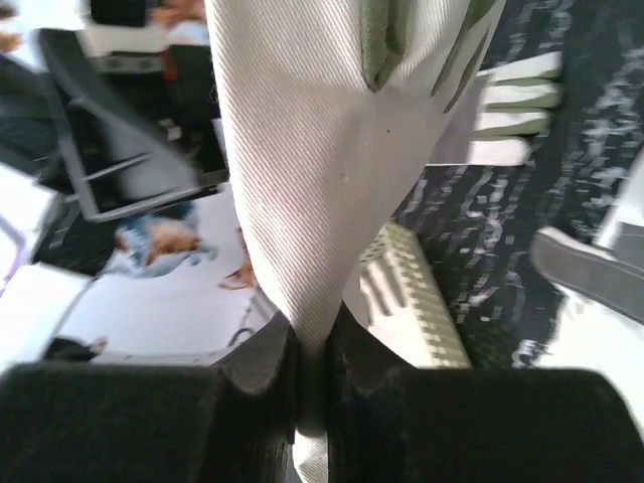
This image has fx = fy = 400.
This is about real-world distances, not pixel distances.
the point at 404,53 to the point at 551,86 straight line ... 435 millimeters
the point at 537,180 observed depth ... 444 millimeters
lens-to-point at 343,142 distance ... 94 millimeters
farther from viewpoint the point at 551,86 vs the point at 287,72 ... The point at 551,86
which nearer the point at 404,53 vs the point at 478,175 ... The point at 404,53
the point at 272,365 distance from lens ... 76 millimeters
the point at 343,142 to the point at 287,72 straight line ... 20 millimeters
